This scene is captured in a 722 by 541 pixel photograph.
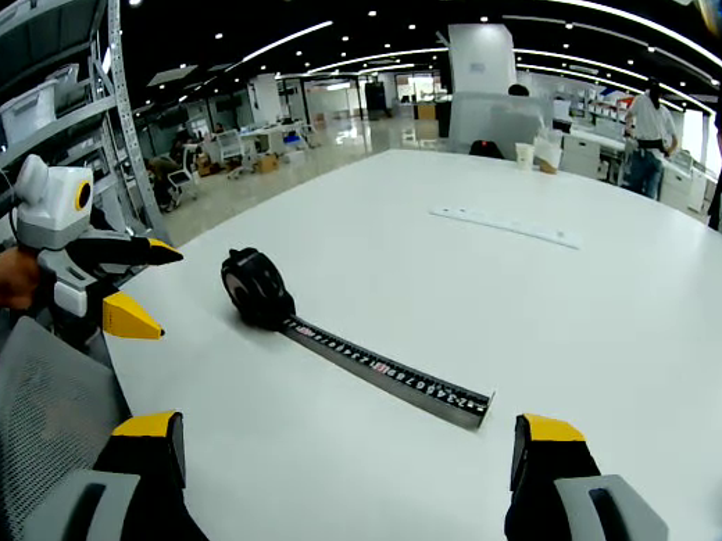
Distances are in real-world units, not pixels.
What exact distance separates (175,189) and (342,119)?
3.27 meters

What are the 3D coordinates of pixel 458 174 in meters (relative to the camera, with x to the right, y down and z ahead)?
(0.279, -0.274, 0.773)

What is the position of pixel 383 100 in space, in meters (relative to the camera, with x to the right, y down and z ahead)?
(0.455, -3.189, 4.852)

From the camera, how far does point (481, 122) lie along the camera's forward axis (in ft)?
3.45

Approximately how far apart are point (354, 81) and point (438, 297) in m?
5.91

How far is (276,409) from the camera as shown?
0.24m

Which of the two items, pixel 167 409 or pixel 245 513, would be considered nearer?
pixel 245 513

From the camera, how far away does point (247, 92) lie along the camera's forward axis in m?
4.78

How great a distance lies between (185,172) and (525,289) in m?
4.53

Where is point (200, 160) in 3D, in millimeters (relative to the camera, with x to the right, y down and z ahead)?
(-2839, -1987, 4425)

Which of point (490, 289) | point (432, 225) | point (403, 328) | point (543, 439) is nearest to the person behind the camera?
point (543, 439)

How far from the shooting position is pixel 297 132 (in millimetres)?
4743

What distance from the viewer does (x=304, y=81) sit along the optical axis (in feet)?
15.98

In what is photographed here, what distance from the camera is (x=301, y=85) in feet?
15.79

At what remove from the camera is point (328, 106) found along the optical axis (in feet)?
16.52

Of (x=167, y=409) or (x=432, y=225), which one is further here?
(x=432, y=225)

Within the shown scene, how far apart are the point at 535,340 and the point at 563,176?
0.76 meters

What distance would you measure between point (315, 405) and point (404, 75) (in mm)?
6184

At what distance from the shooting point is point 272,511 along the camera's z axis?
15.5 centimetres

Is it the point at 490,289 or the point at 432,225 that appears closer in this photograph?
the point at 490,289

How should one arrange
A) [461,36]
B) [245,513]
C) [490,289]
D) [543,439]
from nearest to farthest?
[543,439] < [245,513] < [490,289] < [461,36]

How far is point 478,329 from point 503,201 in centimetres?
40.4

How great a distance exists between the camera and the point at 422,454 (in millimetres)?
190
